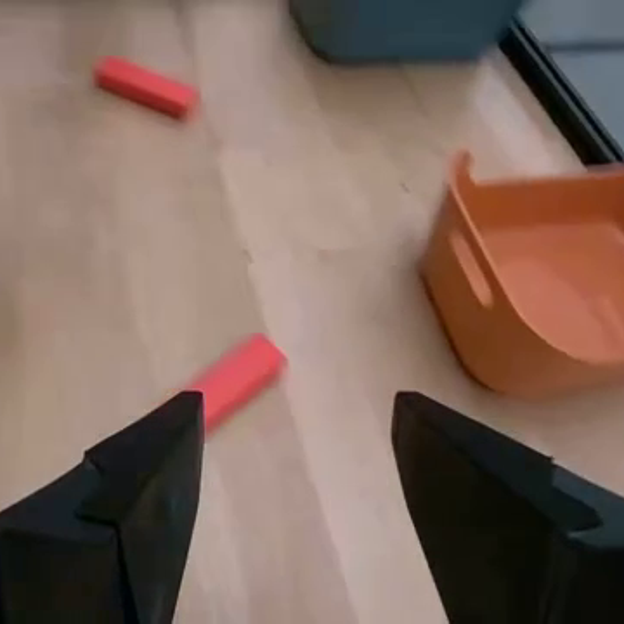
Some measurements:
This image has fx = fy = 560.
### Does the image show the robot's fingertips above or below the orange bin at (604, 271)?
below

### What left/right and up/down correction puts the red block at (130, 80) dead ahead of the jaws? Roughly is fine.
10 centimetres to the left / 7 centimetres up

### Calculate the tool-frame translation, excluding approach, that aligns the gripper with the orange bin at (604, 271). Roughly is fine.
24 centimetres to the right / 5 centimetres down

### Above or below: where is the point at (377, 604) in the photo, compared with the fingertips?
below

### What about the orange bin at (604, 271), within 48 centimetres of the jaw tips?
yes

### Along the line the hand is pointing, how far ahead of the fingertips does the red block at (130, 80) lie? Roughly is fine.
35 centimetres

